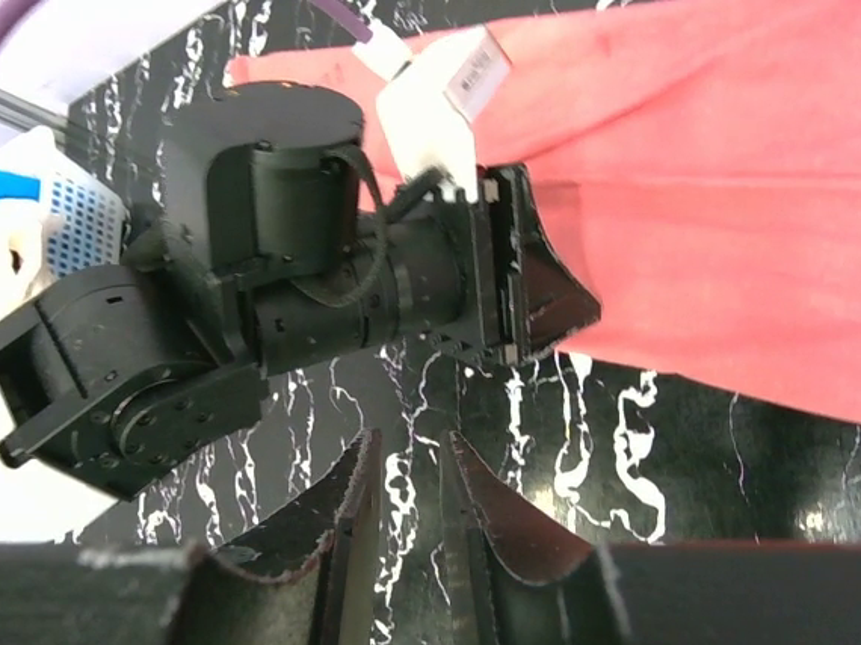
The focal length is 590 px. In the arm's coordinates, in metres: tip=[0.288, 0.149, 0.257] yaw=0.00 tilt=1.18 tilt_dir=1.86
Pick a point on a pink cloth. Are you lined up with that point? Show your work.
Pink cloth: pixel (703, 142)
Going straight down, the gripper lands at: (644, 474)
Offset right in the image ~ 0.053 m
Offset up in the image ~ 0.191 m
Image right, in the arm's axes = (cos(yaw), sin(yaw)) = (cos(0.00), sin(0.00)) = (1.000, 0.000)
Image up, in the arm's axes = (-sin(yaw), cos(yaw)) = (0.000, 1.000)
Move = offset right * image right + offset up * image up = 0.053 * (1.000, 0.000) + 0.191 * (0.000, 1.000) = (0.053, 0.191) m
Target = tip + move = (0.288, 0.149) + (0.053, 0.191) = (0.341, 0.340) m
Length of the move = sqrt(0.053**2 + 0.191**2) = 0.198 m
Lined up (within 0.02 m)? 0.198 >= 0.02, so no
